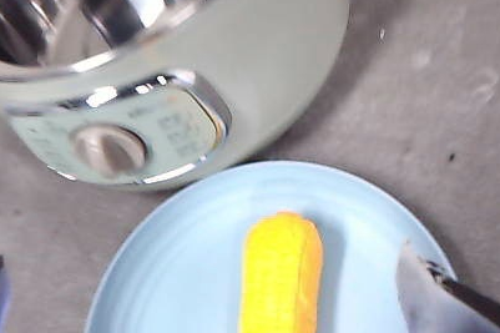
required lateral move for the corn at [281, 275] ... Right.
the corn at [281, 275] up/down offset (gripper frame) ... 8.0cm down.
